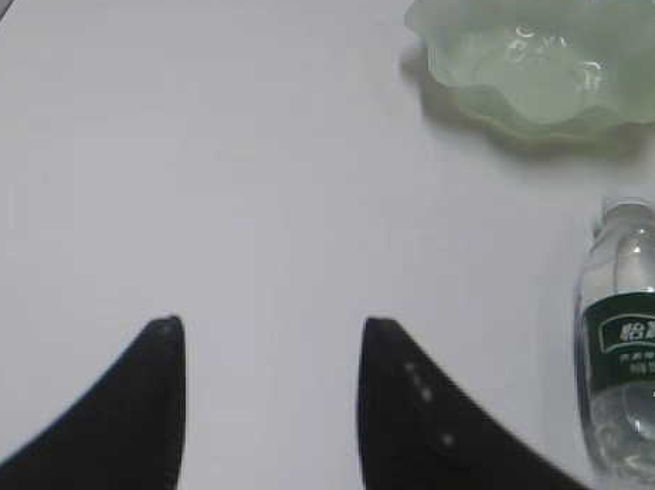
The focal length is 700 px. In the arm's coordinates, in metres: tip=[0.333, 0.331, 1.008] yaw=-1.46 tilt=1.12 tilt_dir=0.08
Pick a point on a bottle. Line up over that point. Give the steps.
Bottle: pixel (640, 356)
Where the gripper would land: below the image
Error right in the image ≈ 0.202 m
Error up in the image ≈ 0.117 m
Image right, in the arm's axes = (cos(yaw), sin(yaw)) = (cos(-1.46), sin(-1.46)) = (0.111, -0.994)
Image up, in the arm's axes = (-sin(yaw), cos(yaw)) = (0.994, 0.111)
Move = error right * image right + error up * image up = 0.202 * (0.111, -0.994) + 0.117 * (0.994, 0.111) = (0.139, -0.188) m
Goal = tip + move = (0.333, 0.331) + (0.139, -0.188) = (0.472, 0.143) m
Length of the move = sqrt(0.139^2 + (-0.188)^2) = 0.234 m
Lined up before the move (within 0.02 m)? 0.234 >= 0.02, so no
